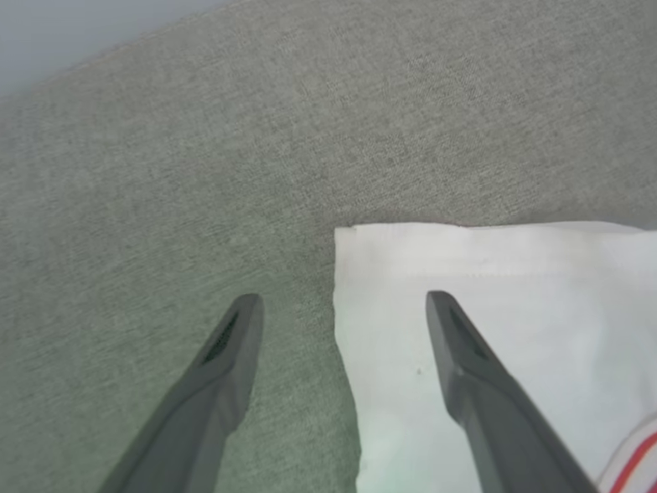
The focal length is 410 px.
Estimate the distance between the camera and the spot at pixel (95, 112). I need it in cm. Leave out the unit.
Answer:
19.1
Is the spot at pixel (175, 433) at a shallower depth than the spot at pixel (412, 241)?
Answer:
Yes.
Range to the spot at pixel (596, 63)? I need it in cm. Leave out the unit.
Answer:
19.4
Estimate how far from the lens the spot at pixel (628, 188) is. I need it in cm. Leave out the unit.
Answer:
17.8
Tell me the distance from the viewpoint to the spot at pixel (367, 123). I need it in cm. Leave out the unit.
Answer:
18.7
